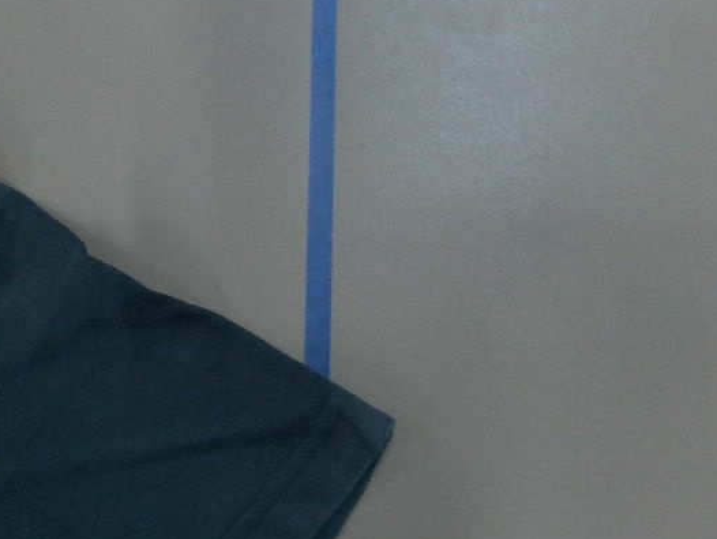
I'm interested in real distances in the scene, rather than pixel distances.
The distance of point 292,435 from point 289,302 is about 5 cm.
The range from the camera to point 292,435 is 23 cm.
Along the camera's viewing axis, point 222,122 is 26 cm out.
Relative to the camera, point 704,240 sits at a depth of 23 cm.
The depth of point 289,302 is 24 cm.
